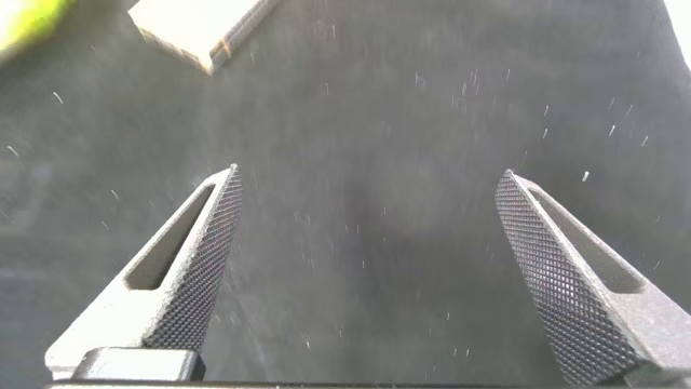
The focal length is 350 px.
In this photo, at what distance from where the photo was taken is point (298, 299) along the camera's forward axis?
0.632 ft

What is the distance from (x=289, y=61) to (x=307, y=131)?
6.2 cm

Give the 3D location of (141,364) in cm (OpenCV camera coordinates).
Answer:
(-3.8, 3.1, 6.5)

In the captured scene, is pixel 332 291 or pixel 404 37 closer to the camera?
pixel 332 291

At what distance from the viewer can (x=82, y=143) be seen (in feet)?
0.750

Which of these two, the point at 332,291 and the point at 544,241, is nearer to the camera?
the point at 544,241

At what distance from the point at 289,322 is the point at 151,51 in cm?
22.0

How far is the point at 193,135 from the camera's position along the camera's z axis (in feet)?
0.760

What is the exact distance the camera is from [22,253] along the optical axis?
20.1 centimetres

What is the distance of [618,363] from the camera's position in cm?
7.2

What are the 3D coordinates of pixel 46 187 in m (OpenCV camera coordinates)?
(-0.185, -0.007, 0.216)

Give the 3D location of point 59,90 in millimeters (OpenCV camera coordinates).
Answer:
(-199, -76, 244)

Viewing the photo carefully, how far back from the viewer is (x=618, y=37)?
0.859 ft

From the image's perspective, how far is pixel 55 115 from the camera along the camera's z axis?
236mm

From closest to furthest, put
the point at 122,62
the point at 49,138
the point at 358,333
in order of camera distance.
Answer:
the point at 358,333
the point at 49,138
the point at 122,62

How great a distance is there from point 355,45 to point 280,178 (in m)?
0.120

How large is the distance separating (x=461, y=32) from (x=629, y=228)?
175 millimetres

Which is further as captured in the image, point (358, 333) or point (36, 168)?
point (36, 168)

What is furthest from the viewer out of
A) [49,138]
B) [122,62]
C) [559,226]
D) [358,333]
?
[122,62]

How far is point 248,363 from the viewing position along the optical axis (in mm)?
181

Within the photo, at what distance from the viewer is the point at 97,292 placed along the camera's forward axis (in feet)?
0.633

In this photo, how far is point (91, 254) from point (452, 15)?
0.984 ft

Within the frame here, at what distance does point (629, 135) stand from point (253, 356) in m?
0.272
